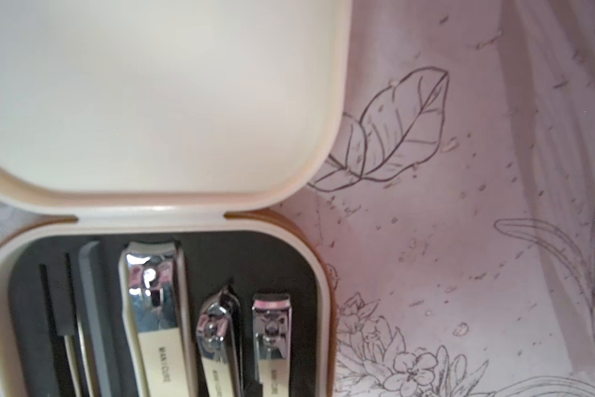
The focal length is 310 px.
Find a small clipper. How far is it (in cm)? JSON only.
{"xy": [271, 308], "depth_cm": 10.1}
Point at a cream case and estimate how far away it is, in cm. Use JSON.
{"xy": [124, 90], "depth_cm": 8.0}
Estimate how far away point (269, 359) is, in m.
0.10
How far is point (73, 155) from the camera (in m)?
0.08
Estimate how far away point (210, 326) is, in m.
0.10
